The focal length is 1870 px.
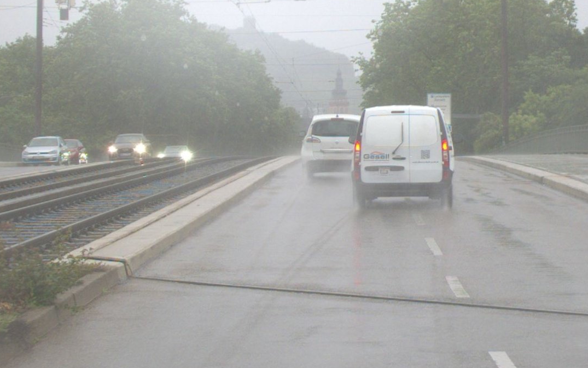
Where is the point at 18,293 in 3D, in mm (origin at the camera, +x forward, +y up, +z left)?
(14317, -821, 2090)

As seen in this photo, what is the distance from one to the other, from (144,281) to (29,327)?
6.65m

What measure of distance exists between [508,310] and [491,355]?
301 cm

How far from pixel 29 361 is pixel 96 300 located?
3419 mm

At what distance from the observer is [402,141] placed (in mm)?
31426

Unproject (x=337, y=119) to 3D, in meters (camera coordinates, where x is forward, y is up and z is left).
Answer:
(46.30, 1.58, -1.08)

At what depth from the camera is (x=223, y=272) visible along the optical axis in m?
19.8

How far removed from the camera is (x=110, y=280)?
17.1 metres

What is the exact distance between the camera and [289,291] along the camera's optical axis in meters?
17.8

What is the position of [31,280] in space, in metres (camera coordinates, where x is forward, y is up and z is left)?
(14.50, -0.73, 2.02)

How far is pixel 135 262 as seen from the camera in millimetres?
19274

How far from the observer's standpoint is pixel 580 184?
1547 inches

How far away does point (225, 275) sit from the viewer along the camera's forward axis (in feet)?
65.4

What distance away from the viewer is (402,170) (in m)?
31.4

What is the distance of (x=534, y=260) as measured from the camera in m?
21.5

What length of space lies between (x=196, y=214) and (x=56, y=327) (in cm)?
1525
